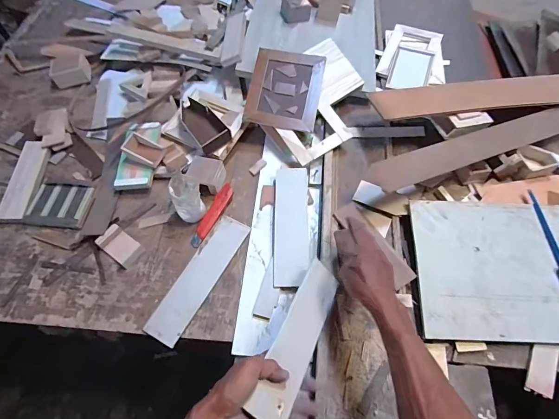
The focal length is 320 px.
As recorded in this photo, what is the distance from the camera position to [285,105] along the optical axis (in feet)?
2.396

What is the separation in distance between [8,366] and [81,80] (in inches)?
45.32

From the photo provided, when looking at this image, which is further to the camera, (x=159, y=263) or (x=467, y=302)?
(x=159, y=263)

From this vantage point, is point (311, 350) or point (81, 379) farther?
point (81, 379)

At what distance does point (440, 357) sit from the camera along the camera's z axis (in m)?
0.543

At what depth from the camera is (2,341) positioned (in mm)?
1289

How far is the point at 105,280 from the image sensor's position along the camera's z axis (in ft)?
2.034

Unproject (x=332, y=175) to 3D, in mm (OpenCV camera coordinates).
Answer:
(114, -74, 697)

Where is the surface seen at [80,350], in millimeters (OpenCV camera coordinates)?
(-774, 548, 1265)

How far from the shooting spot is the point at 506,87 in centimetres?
72.4

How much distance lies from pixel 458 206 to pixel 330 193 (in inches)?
10.02

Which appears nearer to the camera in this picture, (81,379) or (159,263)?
(159,263)

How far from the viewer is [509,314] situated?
54.3 centimetres

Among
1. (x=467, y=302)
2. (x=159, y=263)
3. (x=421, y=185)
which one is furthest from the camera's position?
(x=421, y=185)

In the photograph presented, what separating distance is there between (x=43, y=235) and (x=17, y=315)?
157 mm

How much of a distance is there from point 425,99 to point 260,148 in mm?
381

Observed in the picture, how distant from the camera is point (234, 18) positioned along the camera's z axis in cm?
88.8

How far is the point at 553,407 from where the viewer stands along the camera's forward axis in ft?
3.687

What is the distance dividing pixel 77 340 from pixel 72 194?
0.868m

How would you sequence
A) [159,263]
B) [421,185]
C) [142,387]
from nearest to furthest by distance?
[159,263] < [421,185] < [142,387]

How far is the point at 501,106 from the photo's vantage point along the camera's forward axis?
0.686 meters

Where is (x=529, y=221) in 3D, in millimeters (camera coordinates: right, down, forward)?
(481, 23, 616)

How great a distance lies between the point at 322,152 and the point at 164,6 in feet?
2.443
